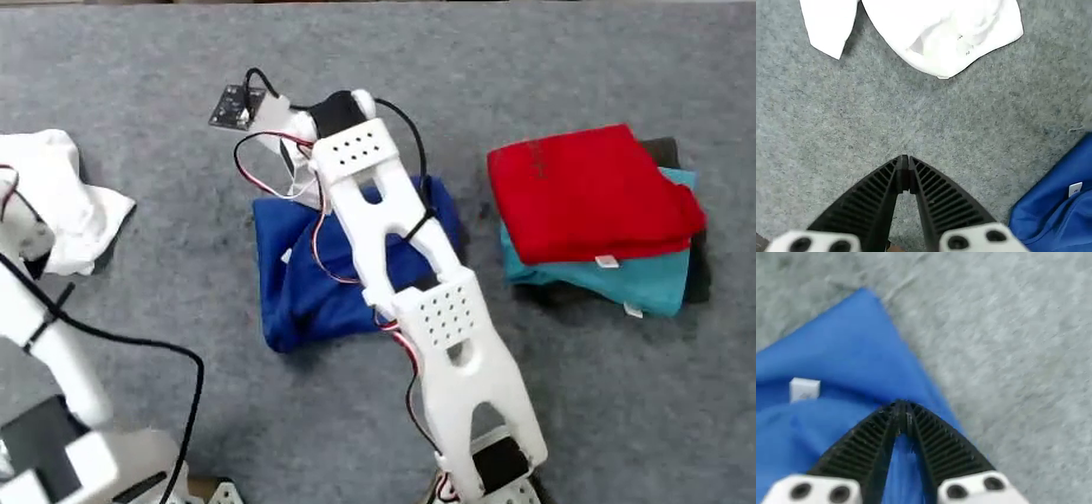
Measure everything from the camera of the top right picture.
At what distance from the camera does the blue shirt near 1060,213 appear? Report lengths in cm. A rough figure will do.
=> 25
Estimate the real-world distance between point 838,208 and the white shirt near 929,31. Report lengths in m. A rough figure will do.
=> 0.17
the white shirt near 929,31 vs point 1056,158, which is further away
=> point 1056,158
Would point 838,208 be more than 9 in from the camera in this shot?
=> No.
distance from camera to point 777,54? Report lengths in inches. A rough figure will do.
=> 8
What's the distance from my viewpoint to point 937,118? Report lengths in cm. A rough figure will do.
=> 24
